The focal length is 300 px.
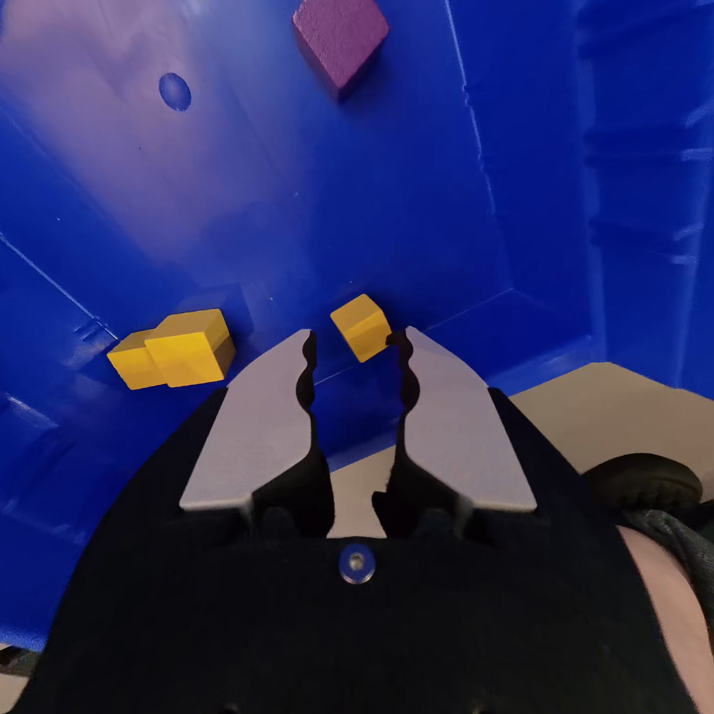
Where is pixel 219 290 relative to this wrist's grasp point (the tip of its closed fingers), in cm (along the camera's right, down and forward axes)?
(-6.5, -2.0, -0.3)

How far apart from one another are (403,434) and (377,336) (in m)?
0.064

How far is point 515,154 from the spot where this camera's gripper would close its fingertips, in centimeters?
9.0

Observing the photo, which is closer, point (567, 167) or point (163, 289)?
point (567, 167)

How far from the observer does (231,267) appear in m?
0.135

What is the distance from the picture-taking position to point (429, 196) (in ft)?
0.415

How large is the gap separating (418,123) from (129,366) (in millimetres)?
155

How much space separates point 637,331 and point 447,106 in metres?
0.102

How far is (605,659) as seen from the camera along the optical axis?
0.129 ft

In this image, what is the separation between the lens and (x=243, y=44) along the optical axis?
0.321 ft

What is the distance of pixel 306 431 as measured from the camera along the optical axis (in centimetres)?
7.7

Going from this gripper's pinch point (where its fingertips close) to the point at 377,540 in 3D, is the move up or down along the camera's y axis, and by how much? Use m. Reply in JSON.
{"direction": "down", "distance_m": 0.042}

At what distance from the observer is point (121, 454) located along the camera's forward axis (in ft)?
0.427

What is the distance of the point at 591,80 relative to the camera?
0.231 feet

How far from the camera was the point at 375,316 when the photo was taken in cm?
12.9

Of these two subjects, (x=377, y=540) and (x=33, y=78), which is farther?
(x=33, y=78)

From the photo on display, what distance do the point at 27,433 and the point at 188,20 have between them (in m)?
0.147

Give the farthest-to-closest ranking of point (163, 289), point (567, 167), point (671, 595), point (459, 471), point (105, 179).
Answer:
point (671, 595), point (163, 289), point (105, 179), point (567, 167), point (459, 471)

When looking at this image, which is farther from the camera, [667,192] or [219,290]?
[219,290]

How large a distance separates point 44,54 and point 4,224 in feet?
0.205

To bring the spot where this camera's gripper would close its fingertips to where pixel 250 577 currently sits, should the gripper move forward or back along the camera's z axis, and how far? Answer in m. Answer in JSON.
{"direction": "back", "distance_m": 0.096}

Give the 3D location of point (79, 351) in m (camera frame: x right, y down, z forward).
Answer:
(-0.120, -0.002, 0.130)

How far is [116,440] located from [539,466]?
0.159 m

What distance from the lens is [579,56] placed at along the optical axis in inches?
2.76

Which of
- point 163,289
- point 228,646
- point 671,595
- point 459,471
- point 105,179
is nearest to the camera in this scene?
point 228,646

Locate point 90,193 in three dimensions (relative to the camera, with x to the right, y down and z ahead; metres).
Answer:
(-0.103, -0.063, 0.116)

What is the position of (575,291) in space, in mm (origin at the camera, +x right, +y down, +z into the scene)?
(81, -24, 111)
